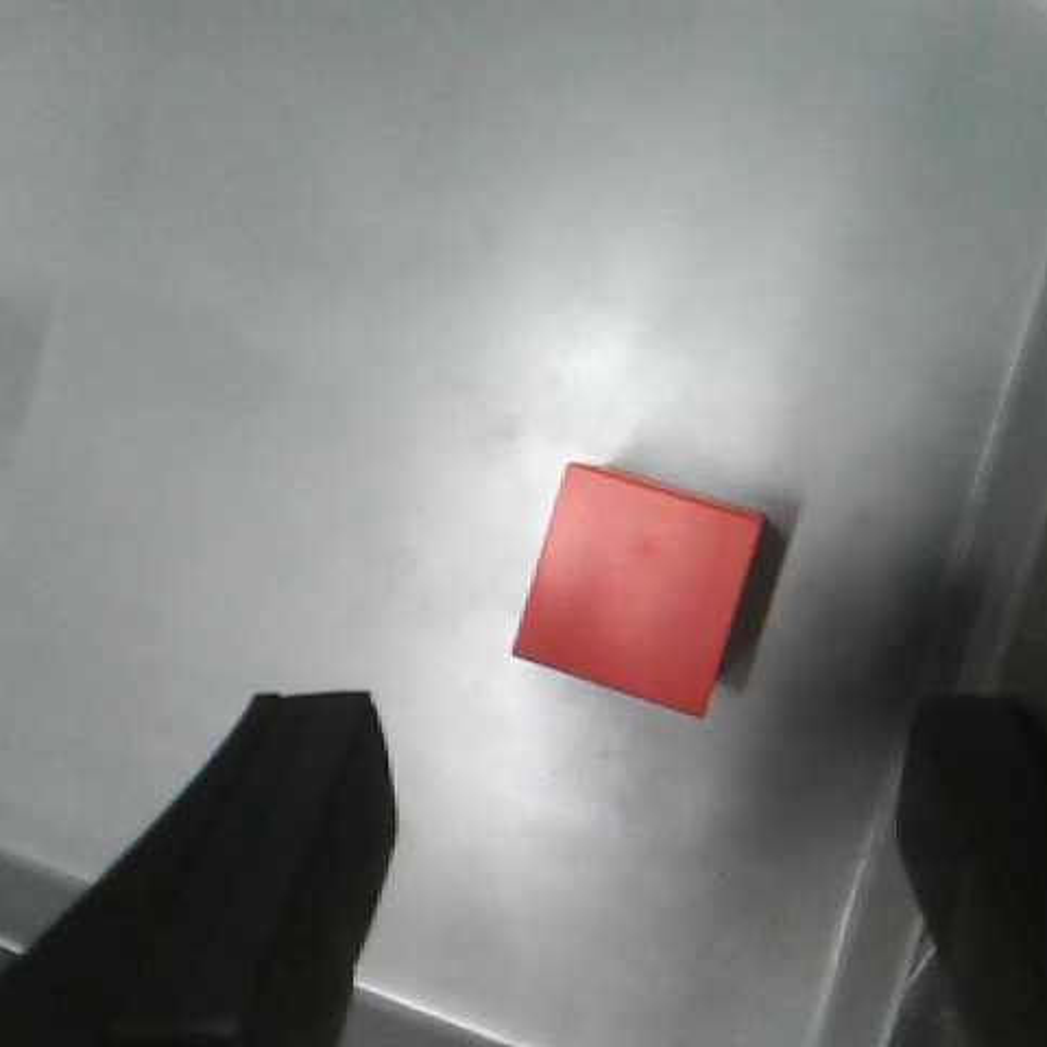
Does the red block at [642, 561] span more than 6 centimeters in width? Answer in JSON. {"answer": false}
In the photo, does the grey tray at [299, 282] lie right or left of the red block at [642, 561]? Answer in JSON. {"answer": "left"}
